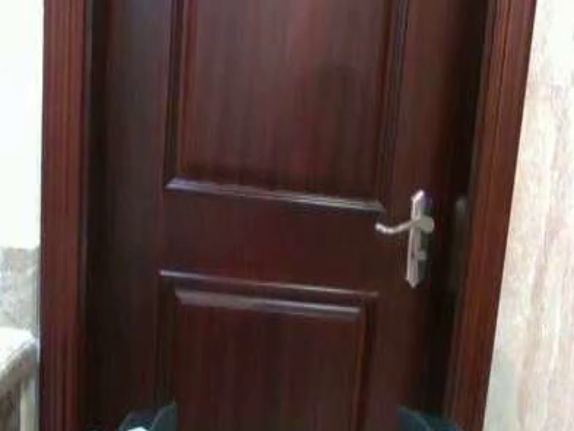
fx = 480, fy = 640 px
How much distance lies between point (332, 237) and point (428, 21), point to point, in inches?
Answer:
approximately 12.3 inches
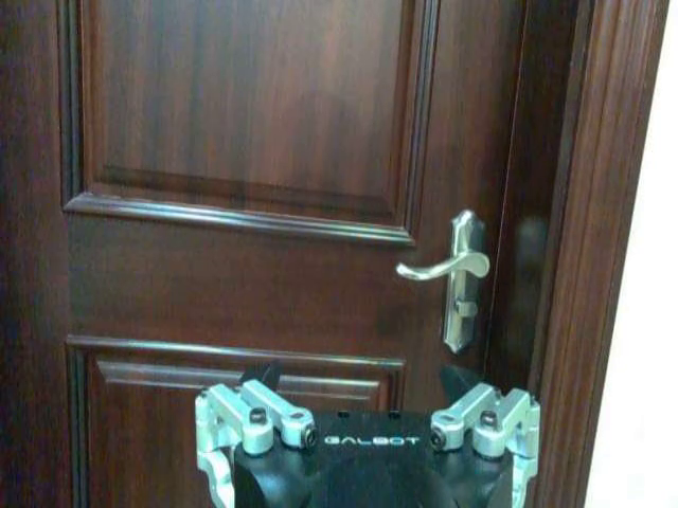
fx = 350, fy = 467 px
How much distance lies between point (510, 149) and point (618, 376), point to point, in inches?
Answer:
approximately 8.3 inches
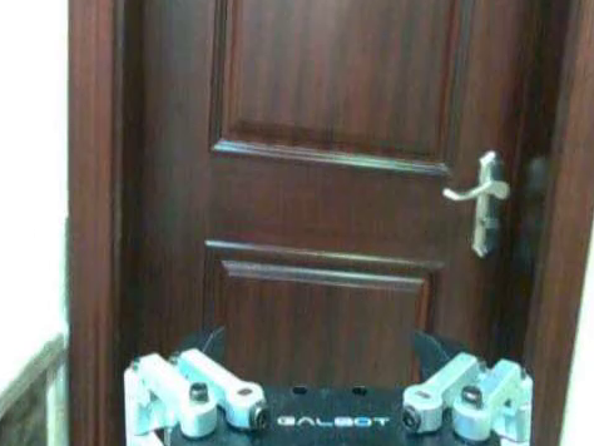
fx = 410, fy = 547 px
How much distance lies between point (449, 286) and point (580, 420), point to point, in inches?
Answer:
approximately 9.6 inches
